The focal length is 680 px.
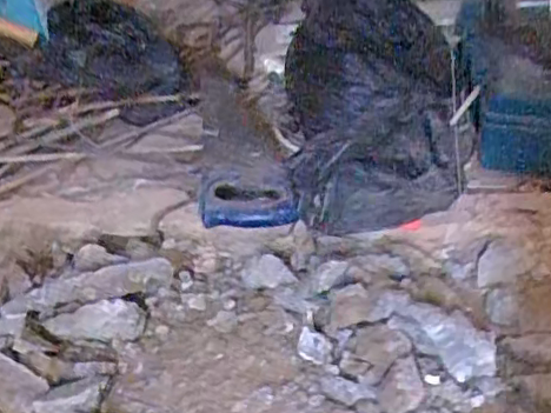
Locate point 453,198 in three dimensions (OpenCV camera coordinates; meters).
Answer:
(0.243, -0.011, 0.915)

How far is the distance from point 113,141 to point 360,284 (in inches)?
19.65

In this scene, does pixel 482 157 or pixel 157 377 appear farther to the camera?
pixel 482 157

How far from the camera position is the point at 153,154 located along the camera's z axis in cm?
106.5

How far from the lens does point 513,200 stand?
92.5cm

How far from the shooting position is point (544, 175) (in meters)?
0.975

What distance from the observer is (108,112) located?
109.4cm

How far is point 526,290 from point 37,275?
610 mm

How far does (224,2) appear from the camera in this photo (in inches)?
63.45

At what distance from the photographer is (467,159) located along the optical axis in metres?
1.024

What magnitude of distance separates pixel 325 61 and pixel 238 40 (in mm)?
529

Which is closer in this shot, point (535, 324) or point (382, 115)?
point (535, 324)

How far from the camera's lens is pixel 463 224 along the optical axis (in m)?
0.875

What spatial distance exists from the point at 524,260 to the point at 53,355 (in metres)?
0.574

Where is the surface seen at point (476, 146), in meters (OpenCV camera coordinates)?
(0.306, -0.092, 1.022)

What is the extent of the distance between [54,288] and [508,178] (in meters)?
0.644

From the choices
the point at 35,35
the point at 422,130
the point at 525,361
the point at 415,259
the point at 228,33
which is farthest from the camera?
the point at 228,33

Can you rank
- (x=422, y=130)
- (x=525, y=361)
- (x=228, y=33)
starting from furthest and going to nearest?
(x=228, y=33) > (x=422, y=130) > (x=525, y=361)

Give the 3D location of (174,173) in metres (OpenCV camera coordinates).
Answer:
(-0.148, -0.048, 1.012)

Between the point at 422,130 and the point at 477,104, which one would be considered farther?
the point at 477,104

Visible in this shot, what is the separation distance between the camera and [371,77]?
38.72 inches

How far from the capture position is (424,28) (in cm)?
93.8

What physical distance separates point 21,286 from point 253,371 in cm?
30.6
